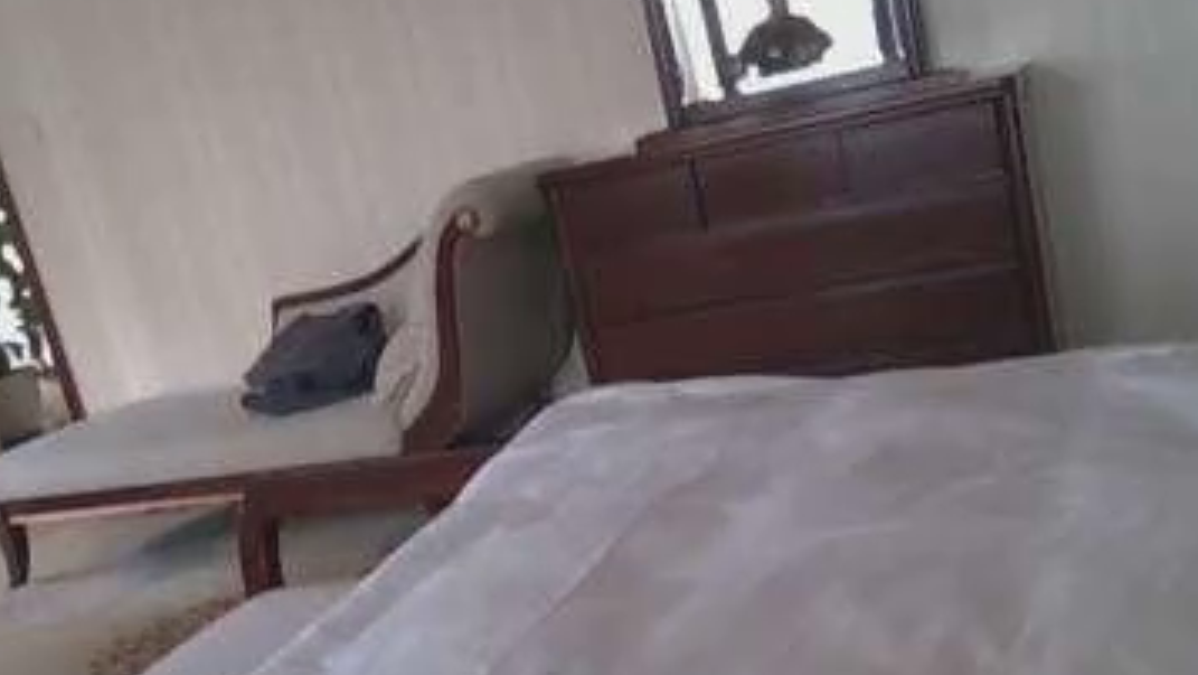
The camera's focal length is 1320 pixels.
- The black fabric seen at (323, 361): how long?
A: 1.0 feet
B: 1.3 feet
C: 1.9 feet
- B: 1.3 feet
- What distance is the dark wooden dresser from the camera at?
A: 10.0 feet
B: 15.6 feet
- A: 10.0 feet
- I want to know how far the black fabric seen at (323, 361) is from the camera.
A: 21.9 feet
B: 11.6 feet
- B: 11.6 feet
- Estimate the true distance between the dark wooden dresser seen at (860, 230) and the black fabric seen at (323, 361).
A: 7.4 feet
B: 4.8 feet
- B: 4.8 feet
